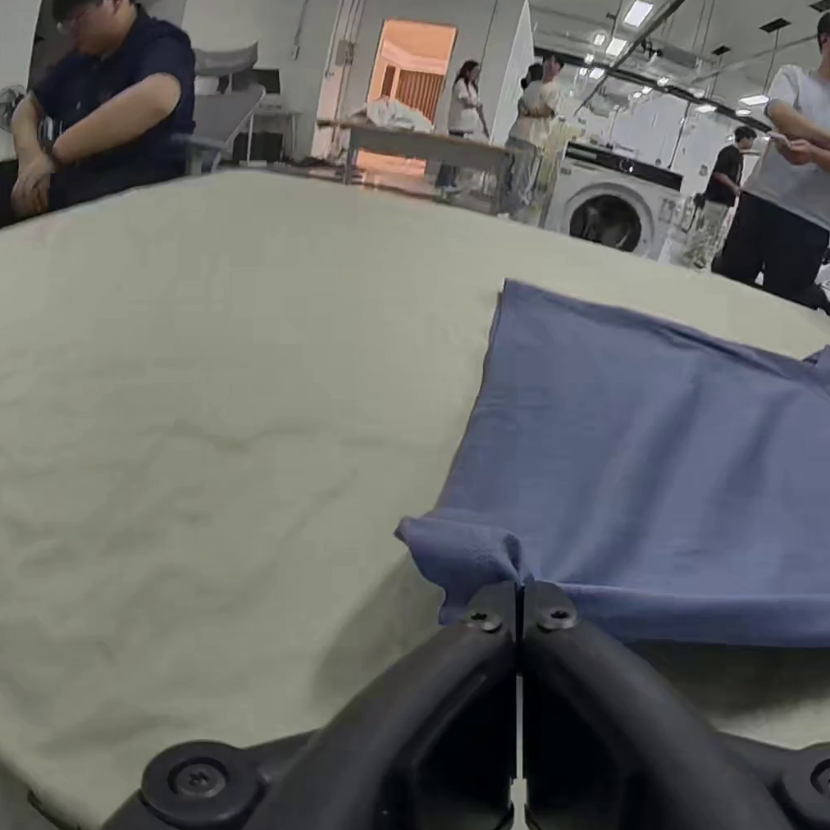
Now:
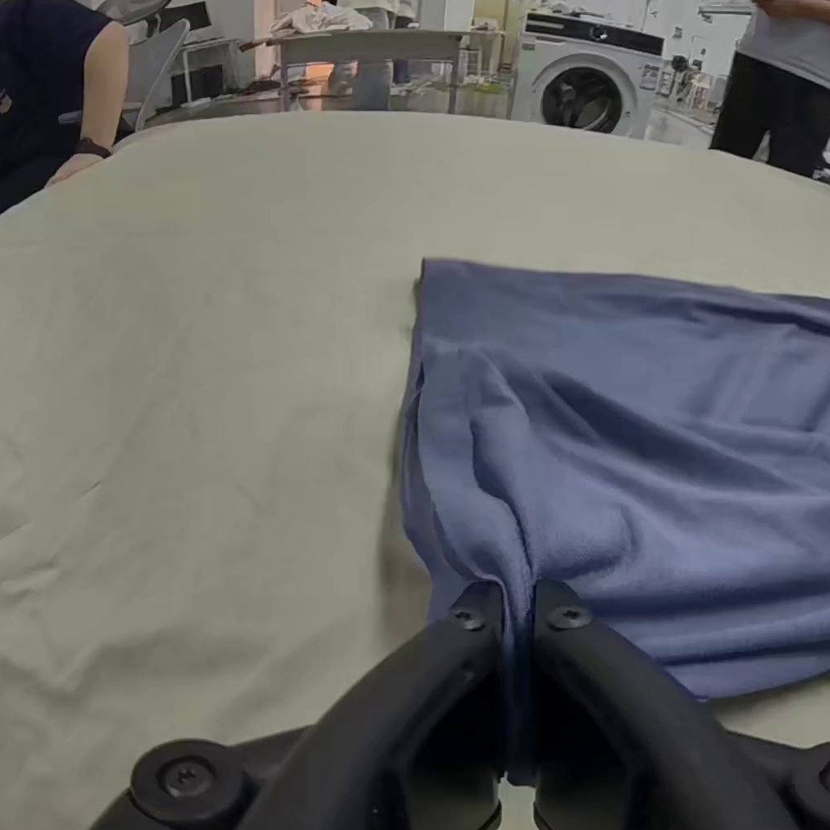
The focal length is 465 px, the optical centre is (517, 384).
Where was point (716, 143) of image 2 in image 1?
[716, 268]
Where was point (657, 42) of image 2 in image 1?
[677, 179]
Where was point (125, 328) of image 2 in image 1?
[273, 293]
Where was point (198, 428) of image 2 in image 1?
[340, 349]
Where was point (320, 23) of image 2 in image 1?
[389, 118]
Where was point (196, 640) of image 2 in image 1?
[338, 437]
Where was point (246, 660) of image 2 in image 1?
[371, 449]
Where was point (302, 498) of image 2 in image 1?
[411, 390]
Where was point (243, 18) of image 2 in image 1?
[309, 95]
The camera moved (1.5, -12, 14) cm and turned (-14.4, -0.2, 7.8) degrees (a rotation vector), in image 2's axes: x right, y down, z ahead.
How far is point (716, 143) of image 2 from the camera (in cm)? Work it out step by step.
In image 1: (716, 268)
Lens distortion: too large to triangulate
Estimated depth ≈ 140.2 cm
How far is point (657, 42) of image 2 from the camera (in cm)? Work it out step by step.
In image 1: (677, 179)
Lens distortion: too large to triangulate
Estimated depth ≈ 153.2 cm
